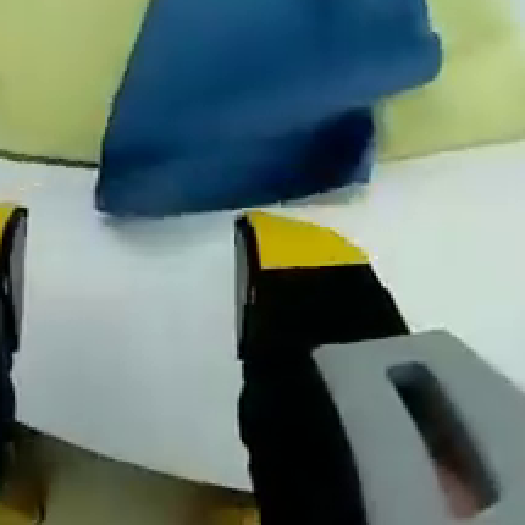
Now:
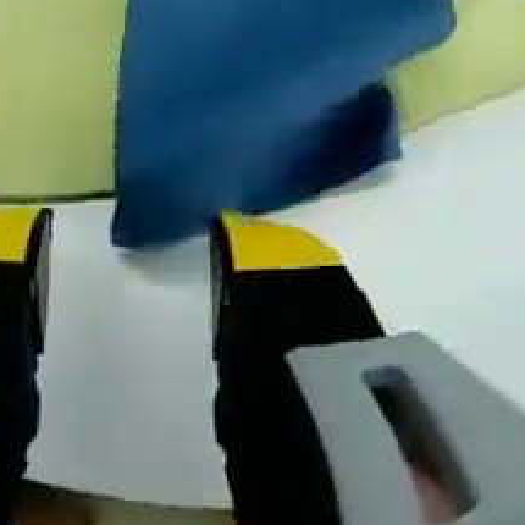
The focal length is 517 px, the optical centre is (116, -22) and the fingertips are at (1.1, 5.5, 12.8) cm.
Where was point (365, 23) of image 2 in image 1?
[363, 53]
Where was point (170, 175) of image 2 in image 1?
[156, 161]
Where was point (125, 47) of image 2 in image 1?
[139, 41]
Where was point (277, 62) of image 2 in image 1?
[270, 79]
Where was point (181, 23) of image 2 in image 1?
[195, 27]
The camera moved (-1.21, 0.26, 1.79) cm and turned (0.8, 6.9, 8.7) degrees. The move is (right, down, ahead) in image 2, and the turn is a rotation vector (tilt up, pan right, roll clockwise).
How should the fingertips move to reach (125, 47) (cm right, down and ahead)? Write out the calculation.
Same point in image 1: (139, 41)
Lens distortion: small
Without the rotation = (139, 41) rotated by (-0.8, -6.9, -8.7) degrees = (87, 49)
Shift in x = 87 − 125 = -38 px
Pixels from centre = 87 − 116 = -29 px
Depth = (focal length × move right − pixels from centre × move ahead) ÷ shift = (517 × (-1.21) − (-29) × 1.79) ÷ (-38) = (-625.57 − (-51.91)) ÷ (-38) = -573.66 ÷ (-38) = 15.1 cm
Right of the camera = (x − centre x) × depth ÷ focal length = (125 − 116) × 15.1 ÷ 517 = 0.3 cm
Down from the camera = (y − centre y) × depth ÷ focal length = (47 − (-22)) × 15.1 ÷ 517 = 2.0 cm
Offset = (right, down, depth) − fingertips = (0.3, 2.0, 15.1) − (1.1, 5.5, 12.8) = (-0.8, -3.5, 2.3) cm
Between the fingers? no
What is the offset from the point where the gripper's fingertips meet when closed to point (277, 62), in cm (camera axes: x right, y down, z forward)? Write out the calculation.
Same point in image 1: (270, 79)
Lens distortion: small
Without the rotation = (270, 79) rotated by (-0.8, -6.9, -8.7) degrees = (218, 64)
Shift in x = 218 − 277 = -59 px
Pixels from centre = 218 − 116 = 102 px
Depth = (focal length × move right − pixels from centre × move ahead) ÷ shift = (517 × (-1.21) − 102 × 1.79) ÷ (-59) = (-625.57 − 182.58) ÷ (-59) = -808.15 ÷ (-59) = 13.7 cm
Right of the camera ≈ 4.4 cm
Down from the camera ≈ 2.3 cm
Offset = (right, down, depth) − fingertips = (4.4, 2.3, 13.7) − (1.1, 5.5, 12.8) = (3.3, -3.2, 0.9) cm
Between the fingers? no
